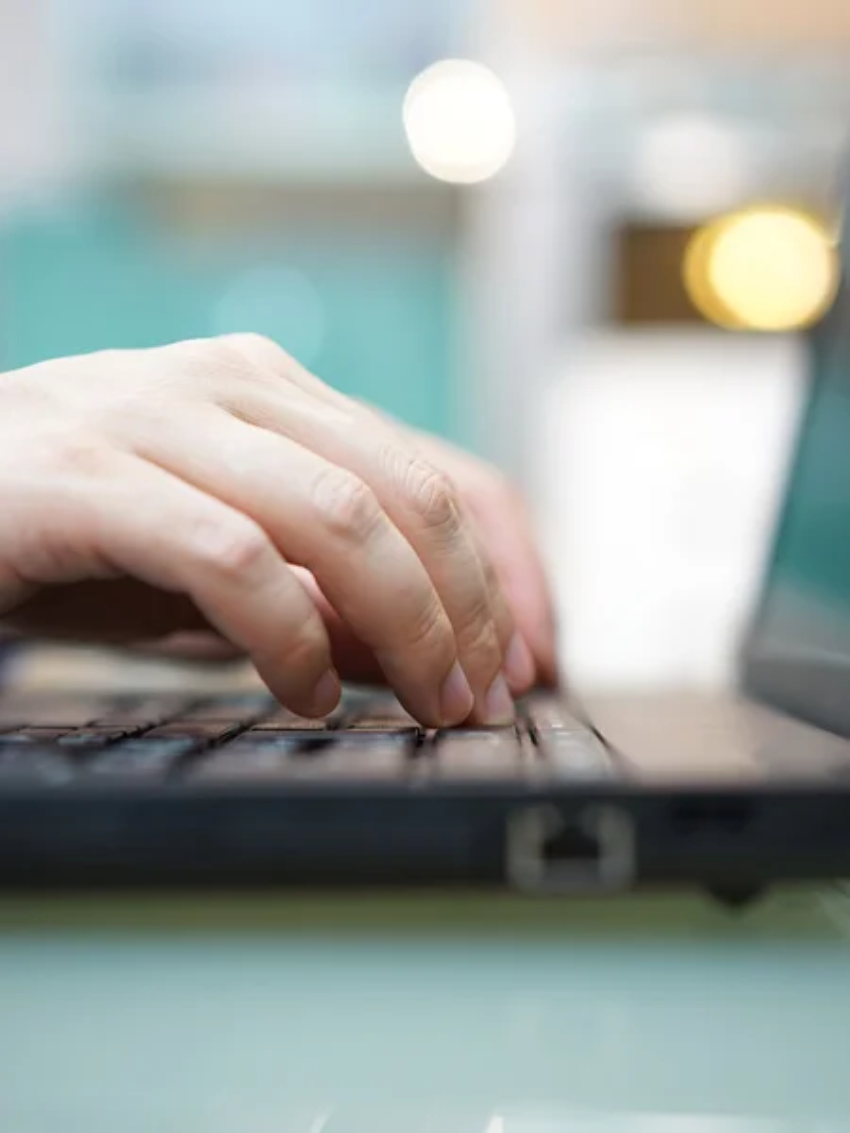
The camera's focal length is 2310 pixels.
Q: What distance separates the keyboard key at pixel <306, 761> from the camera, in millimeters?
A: 348
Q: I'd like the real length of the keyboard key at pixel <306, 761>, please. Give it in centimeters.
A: 3.3
